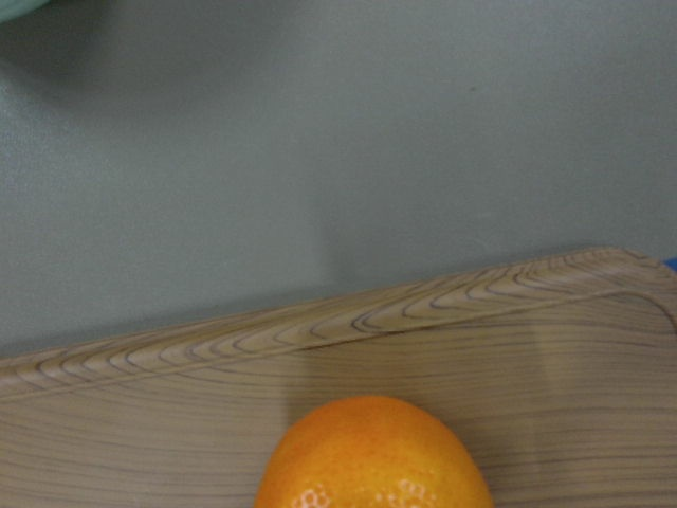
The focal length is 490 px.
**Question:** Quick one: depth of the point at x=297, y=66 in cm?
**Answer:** The camera is 18.6 cm from the point at x=297, y=66.

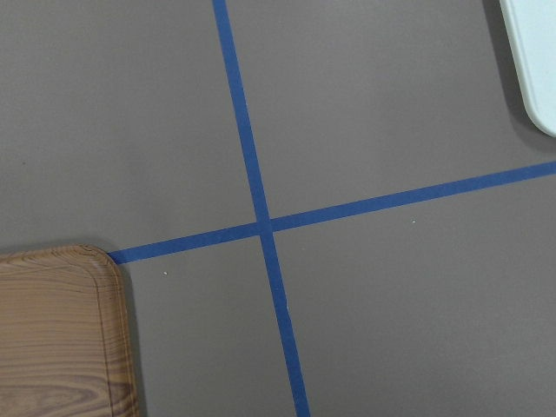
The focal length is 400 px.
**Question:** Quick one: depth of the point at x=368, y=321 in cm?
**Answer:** The camera is 30.8 cm from the point at x=368, y=321.

